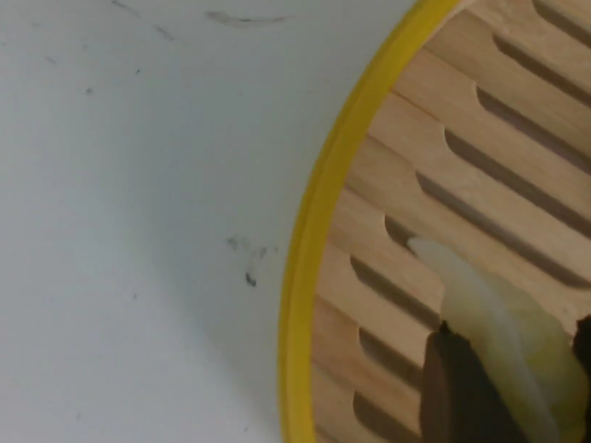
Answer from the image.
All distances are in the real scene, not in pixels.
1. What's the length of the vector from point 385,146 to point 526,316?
6.6 cm or so.
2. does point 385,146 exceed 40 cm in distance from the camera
Nope.
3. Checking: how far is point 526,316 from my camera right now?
Its depth is about 12.0 cm.
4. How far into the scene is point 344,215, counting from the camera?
About 17.1 cm.
